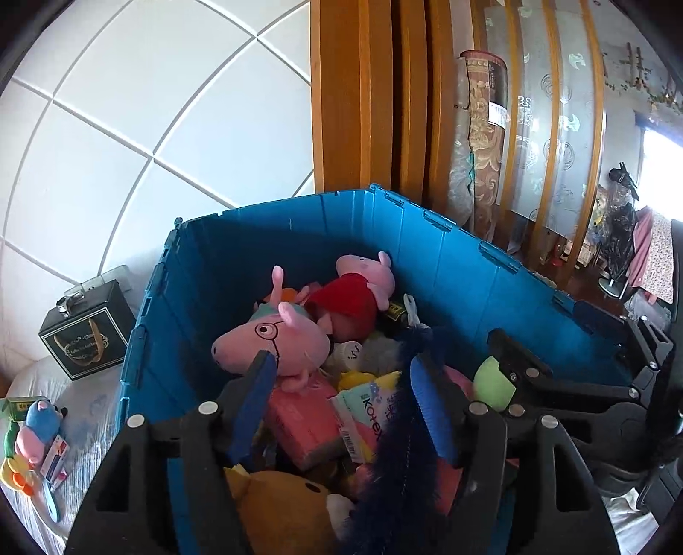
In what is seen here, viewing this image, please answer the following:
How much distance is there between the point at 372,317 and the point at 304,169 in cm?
52.6

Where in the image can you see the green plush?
[491, 382]

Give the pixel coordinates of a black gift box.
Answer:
(86, 333)

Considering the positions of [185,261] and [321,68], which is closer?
[185,261]

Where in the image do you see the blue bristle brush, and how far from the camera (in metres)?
[401,453], 0.187 metres

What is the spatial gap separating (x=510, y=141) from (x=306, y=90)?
0.90 meters

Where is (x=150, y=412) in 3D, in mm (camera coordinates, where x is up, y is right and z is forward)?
(-88, -135, 134)

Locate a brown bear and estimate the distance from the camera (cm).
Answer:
[278,508], 13.4 cm

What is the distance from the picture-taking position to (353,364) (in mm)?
330

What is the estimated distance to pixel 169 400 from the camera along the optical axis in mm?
170

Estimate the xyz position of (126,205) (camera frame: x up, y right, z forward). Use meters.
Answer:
(0.209, -0.544, 0.476)

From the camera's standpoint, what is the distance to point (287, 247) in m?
0.51

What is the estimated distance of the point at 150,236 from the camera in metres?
0.55

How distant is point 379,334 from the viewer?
0.40 m

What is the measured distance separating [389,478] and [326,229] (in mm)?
451

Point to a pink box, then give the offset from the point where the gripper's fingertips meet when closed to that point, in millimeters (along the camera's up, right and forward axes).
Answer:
(307,422), offset (-94, -31, 97)

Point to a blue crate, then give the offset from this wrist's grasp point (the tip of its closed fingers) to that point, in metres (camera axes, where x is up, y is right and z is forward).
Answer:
(299, 209), offset (0.185, -0.078, 0.351)

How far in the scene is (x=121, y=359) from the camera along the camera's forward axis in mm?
466

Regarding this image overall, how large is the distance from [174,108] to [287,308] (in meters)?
0.60

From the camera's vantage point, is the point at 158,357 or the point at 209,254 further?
the point at 209,254

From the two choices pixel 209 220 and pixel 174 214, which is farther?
pixel 174 214

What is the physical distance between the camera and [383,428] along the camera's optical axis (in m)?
0.21

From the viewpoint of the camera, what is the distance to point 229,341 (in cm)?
24.3
